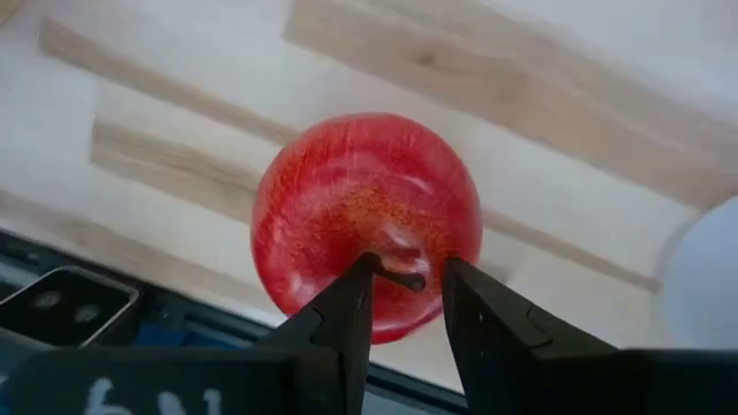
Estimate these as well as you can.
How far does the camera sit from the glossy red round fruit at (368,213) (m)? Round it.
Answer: 0.10m.
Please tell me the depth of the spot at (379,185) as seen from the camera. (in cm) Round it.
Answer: 10cm.
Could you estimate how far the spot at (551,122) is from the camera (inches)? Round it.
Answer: 6in.
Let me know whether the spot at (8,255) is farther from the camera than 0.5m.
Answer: No.
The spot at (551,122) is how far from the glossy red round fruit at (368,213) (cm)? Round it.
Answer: 10cm.
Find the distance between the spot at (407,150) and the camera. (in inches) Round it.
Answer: 4in.
